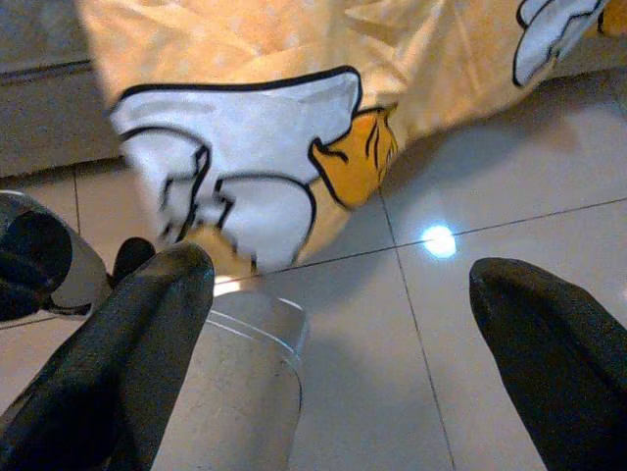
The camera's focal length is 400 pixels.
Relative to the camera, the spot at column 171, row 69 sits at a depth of 11 in.
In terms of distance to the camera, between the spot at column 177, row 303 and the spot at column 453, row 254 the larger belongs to the spot at column 453, row 254.
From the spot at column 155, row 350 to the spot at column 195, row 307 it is 1 in.
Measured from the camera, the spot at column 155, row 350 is 3 in away.
